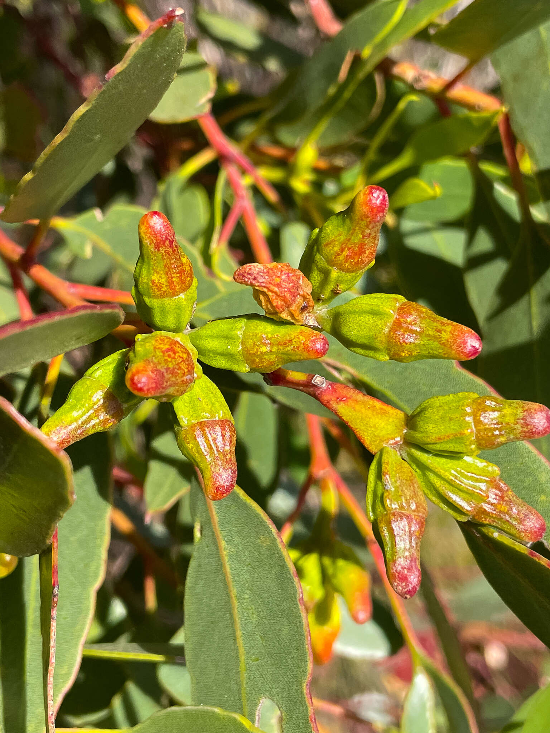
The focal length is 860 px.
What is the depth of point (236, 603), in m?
0.139
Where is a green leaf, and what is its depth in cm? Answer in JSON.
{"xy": [441, 141], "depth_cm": 16.4}
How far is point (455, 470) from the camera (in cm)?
12.1
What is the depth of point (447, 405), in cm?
12.0
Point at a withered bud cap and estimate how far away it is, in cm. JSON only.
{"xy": [279, 291], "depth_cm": 11.6}
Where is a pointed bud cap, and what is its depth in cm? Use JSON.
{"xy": [398, 330], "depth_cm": 11.7}
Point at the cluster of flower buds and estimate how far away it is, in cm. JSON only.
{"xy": [329, 579], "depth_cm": 16.7}
